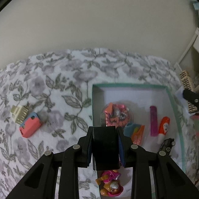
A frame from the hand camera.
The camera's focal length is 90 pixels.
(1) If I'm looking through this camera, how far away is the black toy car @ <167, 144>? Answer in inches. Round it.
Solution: 6 inches.
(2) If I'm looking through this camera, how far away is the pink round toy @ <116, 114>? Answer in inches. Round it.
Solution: 7 inches.
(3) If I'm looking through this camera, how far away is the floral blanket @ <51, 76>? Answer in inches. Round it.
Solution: 10 inches.
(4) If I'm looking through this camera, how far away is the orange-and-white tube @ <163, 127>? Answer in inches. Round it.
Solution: 7 inches.
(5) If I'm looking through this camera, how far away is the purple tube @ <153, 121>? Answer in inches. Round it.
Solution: 8 inches.
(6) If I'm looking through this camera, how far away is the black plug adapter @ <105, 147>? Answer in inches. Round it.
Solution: 3 inches.
